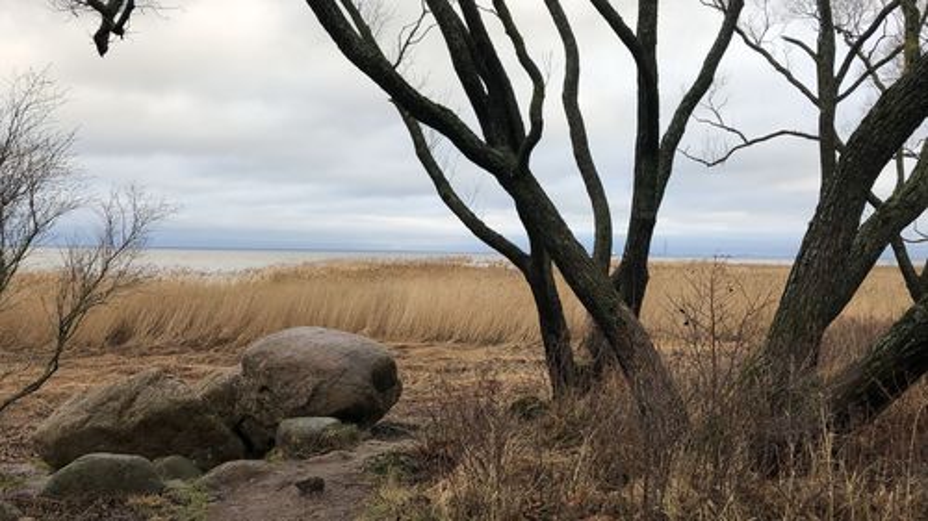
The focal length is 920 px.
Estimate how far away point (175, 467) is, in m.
7.121
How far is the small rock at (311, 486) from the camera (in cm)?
578.1
